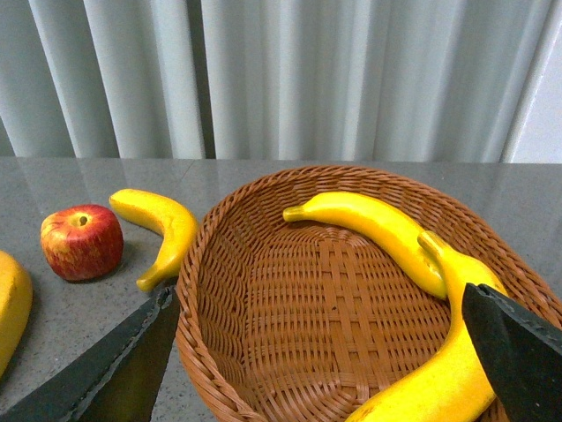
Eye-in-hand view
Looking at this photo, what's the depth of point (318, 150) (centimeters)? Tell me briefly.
In camera coordinates, point (318, 150) has a depth of 65.9 cm.
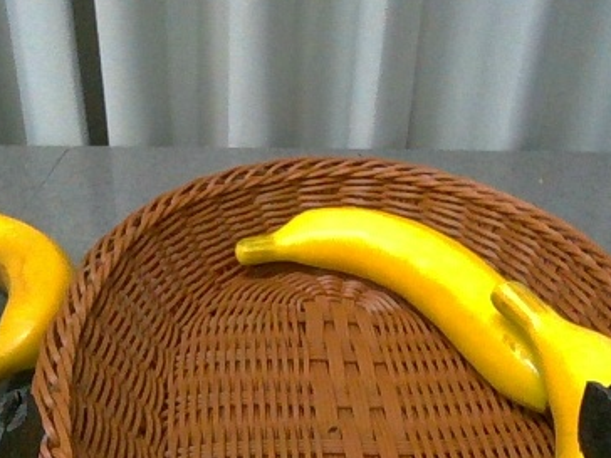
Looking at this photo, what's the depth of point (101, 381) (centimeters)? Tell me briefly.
In camera coordinates, point (101, 381) has a depth of 26.3 cm.
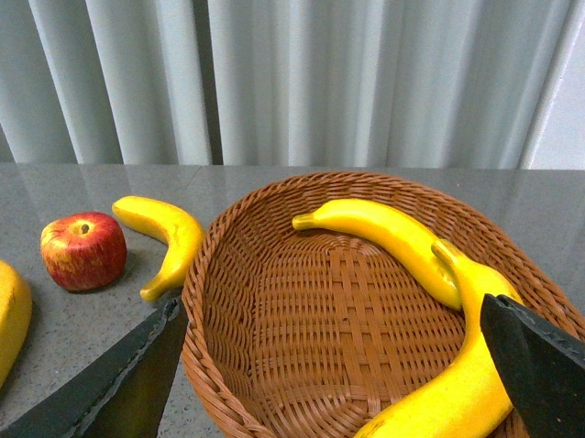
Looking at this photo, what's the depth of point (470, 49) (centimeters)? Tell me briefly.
In camera coordinates, point (470, 49) has a depth of 54.6 cm.
